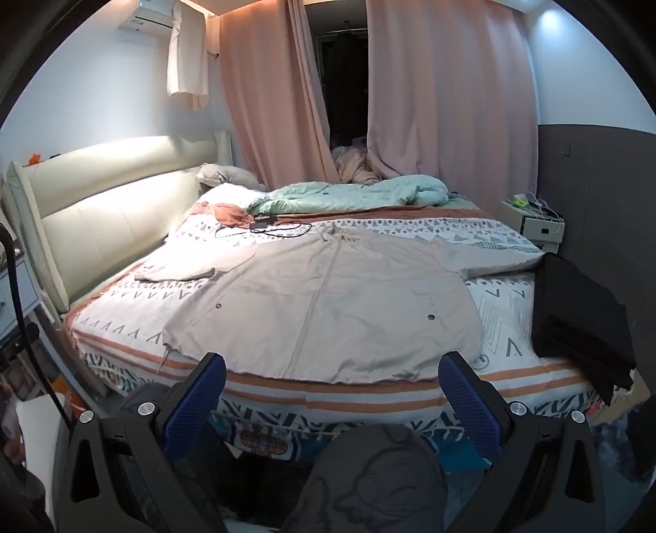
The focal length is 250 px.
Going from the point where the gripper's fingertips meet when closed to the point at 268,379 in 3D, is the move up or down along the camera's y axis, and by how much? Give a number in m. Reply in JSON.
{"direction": "down", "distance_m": 0.109}

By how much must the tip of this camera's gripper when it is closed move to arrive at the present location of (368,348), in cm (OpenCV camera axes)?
(5.7, 6.8, 25.6)

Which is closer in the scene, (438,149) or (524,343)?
(524,343)

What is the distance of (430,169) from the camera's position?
1596mm

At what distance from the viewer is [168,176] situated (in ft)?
4.02

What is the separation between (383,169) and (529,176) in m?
1.21

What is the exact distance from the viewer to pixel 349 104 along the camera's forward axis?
5.930ft

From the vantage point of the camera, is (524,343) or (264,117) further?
(264,117)

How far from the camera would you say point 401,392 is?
0.32 meters

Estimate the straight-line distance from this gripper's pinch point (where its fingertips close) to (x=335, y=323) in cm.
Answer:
32.8

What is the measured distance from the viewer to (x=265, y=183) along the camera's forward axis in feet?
6.26

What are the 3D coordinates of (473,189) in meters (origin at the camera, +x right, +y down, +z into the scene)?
(1.062, -0.693, 1.581)

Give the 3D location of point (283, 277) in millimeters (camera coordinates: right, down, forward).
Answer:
(-129, -13, 676)

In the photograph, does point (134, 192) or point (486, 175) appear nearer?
point (134, 192)

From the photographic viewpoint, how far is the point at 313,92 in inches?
56.45

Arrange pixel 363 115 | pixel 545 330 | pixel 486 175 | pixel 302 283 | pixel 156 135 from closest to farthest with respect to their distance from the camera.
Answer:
pixel 545 330, pixel 302 283, pixel 156 135, pixel 486 175, pixel 363 115

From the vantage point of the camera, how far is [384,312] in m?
0.48

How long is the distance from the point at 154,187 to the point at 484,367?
1616 mm

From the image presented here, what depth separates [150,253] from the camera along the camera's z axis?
1116 mm

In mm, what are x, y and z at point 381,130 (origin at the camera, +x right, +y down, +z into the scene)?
(345, -1062, 1509)

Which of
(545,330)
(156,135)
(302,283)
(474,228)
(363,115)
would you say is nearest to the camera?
(545,330)

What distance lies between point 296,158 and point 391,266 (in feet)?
4.81

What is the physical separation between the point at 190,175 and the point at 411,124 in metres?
1.59

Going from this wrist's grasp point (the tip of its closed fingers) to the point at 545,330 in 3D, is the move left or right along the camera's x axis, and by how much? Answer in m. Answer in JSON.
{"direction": "right", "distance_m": 0.388}

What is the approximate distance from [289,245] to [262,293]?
1.139 feet

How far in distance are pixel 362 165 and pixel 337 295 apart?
1.48m

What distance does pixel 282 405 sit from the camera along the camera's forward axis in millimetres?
346
